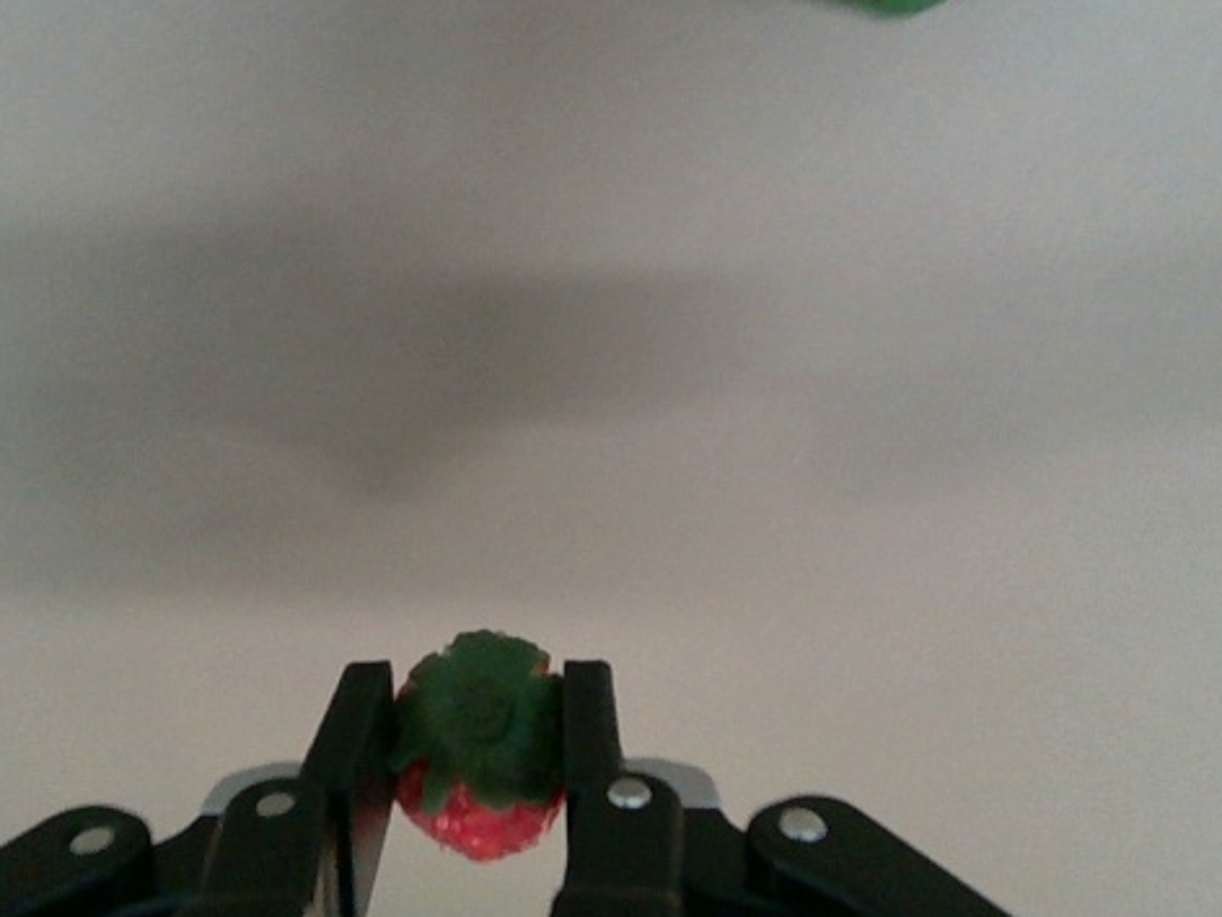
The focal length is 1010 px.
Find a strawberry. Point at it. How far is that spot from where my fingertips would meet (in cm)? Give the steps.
Where the fingertips would meet: pixel (476, 710), depth ≈ 16.4 cm
Strawberry: pixel (477, 757), depth ≈ 14.7 cm
Ahead = object depth - fingertip depth = 14.7 - 16.4 = -1.7 cm
Right of the fingertips ≈ 0.1 cm
Down from the fingertips ≈ 0.1 cm
Distance = √(ahead² + right² + down²) = √((-1.7)² + 0.1² + 0.1²) = 1.7 cm
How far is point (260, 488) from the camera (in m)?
0.276
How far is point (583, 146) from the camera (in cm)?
21.8
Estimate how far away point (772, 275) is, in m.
0.229
